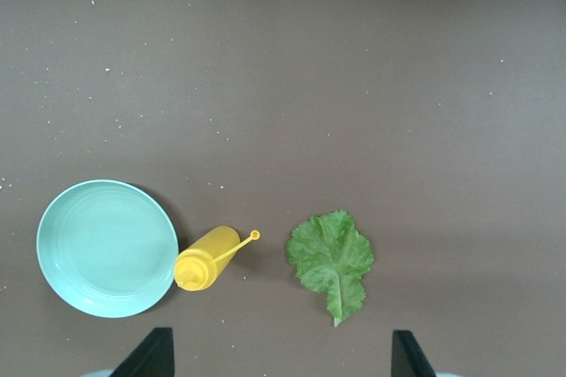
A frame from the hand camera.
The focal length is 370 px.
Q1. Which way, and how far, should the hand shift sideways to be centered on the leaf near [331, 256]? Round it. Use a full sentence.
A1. The lateral shift required before the jaws line up with the leaf near [331, 256] is 4 cm to the right.

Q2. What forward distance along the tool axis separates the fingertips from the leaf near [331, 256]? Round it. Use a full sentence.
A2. Looking down the gripper's axis, the fingertips are behind the leaf near [331, 256] by 37 cm.

